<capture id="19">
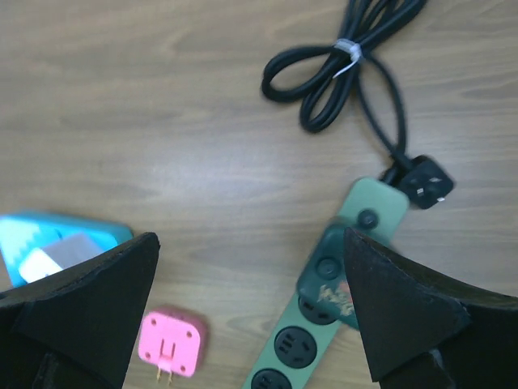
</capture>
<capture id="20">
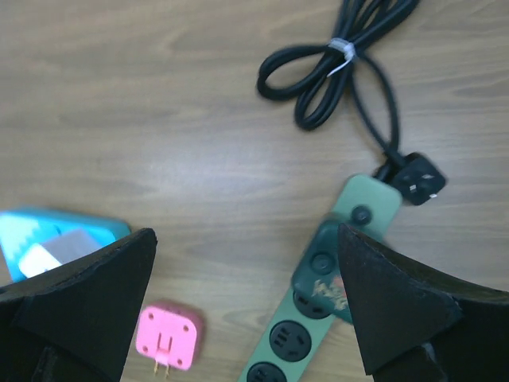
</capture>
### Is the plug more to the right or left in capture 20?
right

